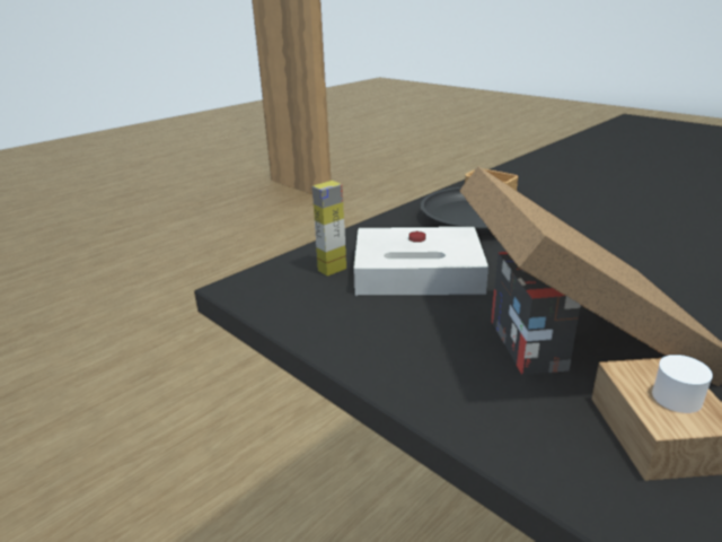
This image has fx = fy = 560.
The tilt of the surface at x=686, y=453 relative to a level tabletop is 90 deg.
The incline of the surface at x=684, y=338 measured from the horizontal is 90 deg.
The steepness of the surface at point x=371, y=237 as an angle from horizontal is 0 deg.
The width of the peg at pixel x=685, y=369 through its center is 0.03 meters.
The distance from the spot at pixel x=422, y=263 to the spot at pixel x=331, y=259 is 0.10 meters.
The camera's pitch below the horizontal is 27 deg.
